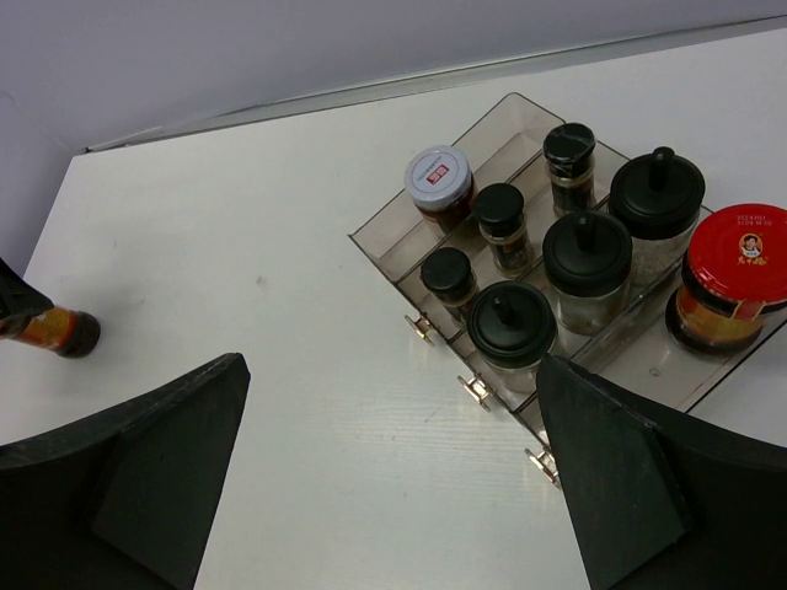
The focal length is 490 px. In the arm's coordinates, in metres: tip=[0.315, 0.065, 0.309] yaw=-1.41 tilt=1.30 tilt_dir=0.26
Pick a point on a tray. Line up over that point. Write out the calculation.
Tray: pixel (380, 229)
Where the gripper would land: (520, 457)
Gap right in the image ≈ -0.116 m
Gap up in the image ≈ 0.230 m
Image right, in the arm's axes = (cos(yaw), sin(yaw)) = (cos(-1.41), sin(-1.41)) = (0.160, -0.987)
Image up, in the arm's axes = (-sin(yaw), cos(yaw)) = (0.987, 0.160)
Move = gap right · image right + gap up · image up = -0.116 · (0.160, -0.987) + 0.230 · (0.987, 0.160) = (0.208, 0.151) m
New position = tip + move = (0.315, 0.065) + (0.208, 0.151) = (0.523, 0.216) m
Length of the move = √(0.208² + 0.151²) = 0.257 m
Already lined up (within 0.02 m)? 0.257 ≥ 0.02, so no
